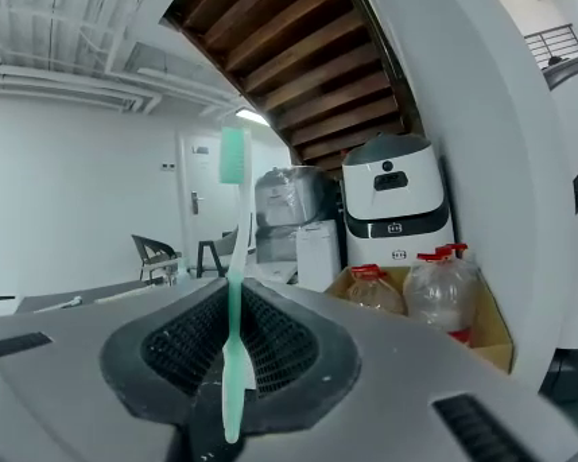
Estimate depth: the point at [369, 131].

190.6 centimetres

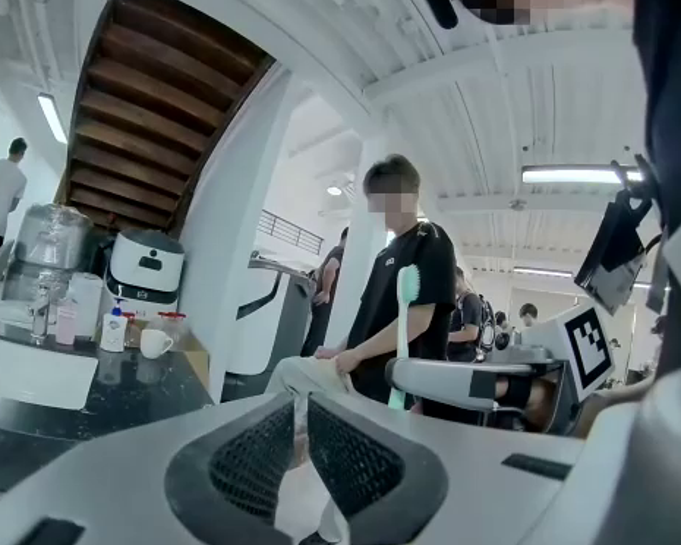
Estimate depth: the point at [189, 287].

143.8 centimetres

